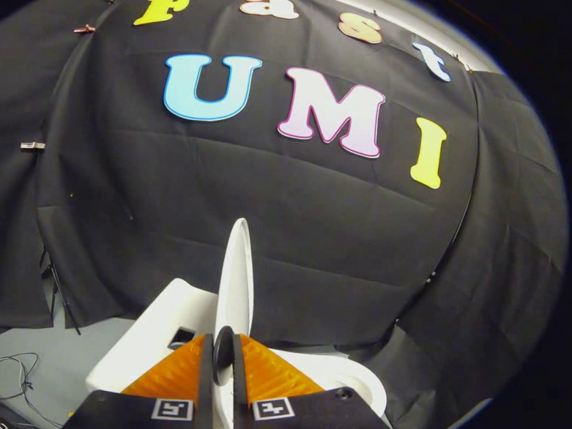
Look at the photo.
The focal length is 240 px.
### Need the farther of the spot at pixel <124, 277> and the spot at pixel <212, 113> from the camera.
The spot at pixel <124, 277>.

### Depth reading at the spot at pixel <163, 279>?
91.3 centimetres.

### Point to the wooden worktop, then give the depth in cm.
Not found.

